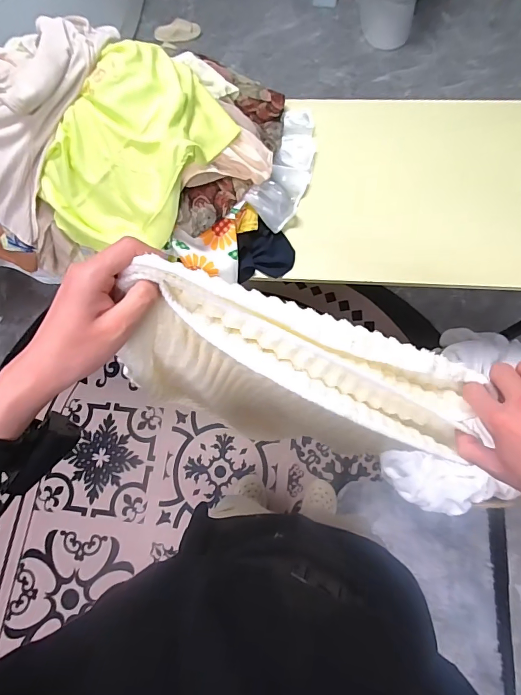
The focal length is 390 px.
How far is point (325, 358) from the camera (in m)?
0.35
